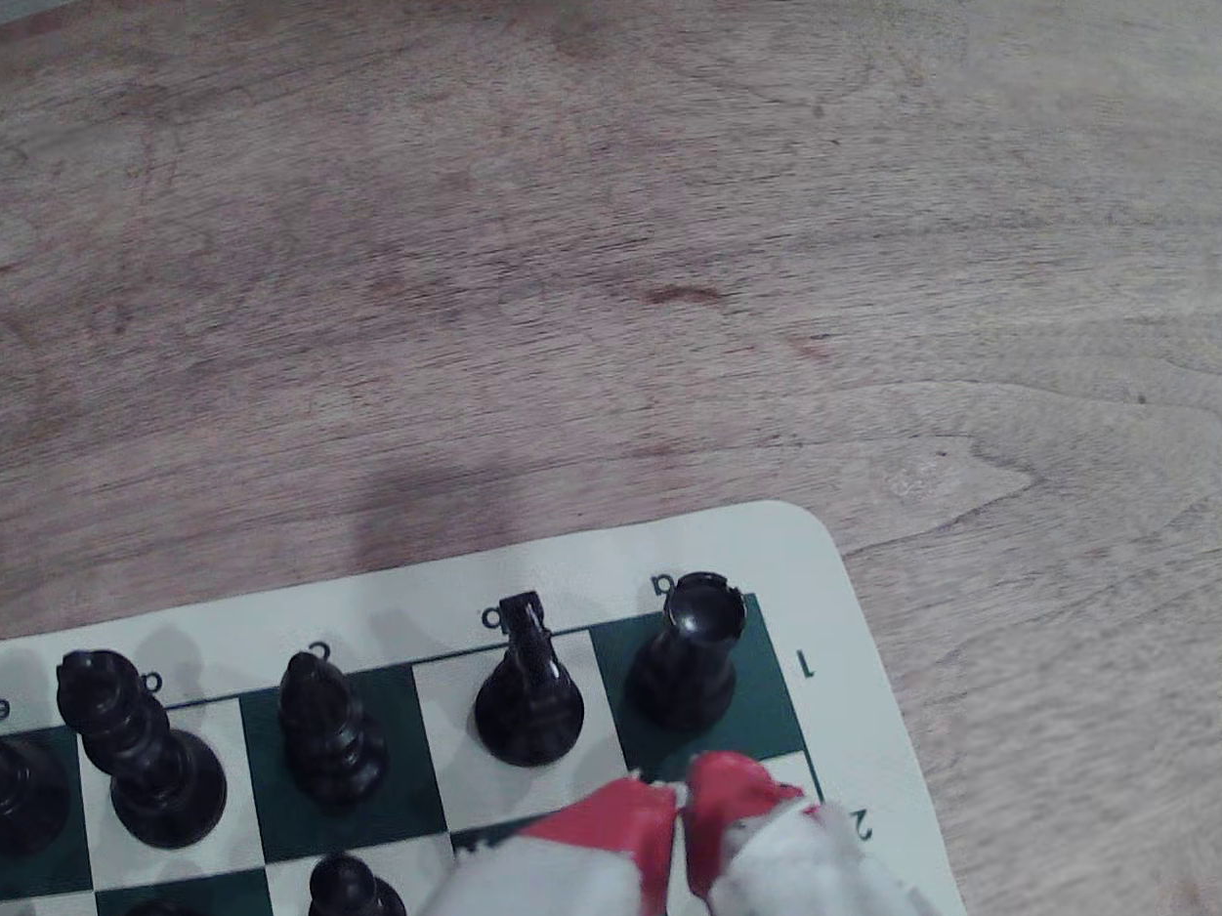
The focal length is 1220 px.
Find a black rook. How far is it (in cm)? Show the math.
Location: (692, 654)
Opposite edges: (655, 633), (734, 674)
Apparent size = √((734 − 655)² + (674 − 633)²) = 89 px
Real size ≈ 1.8 cm
Distance = focal length × real size / apparent size = 1220 × 1.8 / 89 = 24.7 cm
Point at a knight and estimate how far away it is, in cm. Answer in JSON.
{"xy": [526, 689], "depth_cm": 22.9}
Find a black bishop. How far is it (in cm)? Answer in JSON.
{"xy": [328, 728], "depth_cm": 21.2}
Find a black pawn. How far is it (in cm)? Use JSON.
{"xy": [352, 909], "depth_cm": 19.9}
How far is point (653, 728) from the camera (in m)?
0.25
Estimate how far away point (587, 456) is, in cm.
28.1
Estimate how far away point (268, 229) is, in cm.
31.6
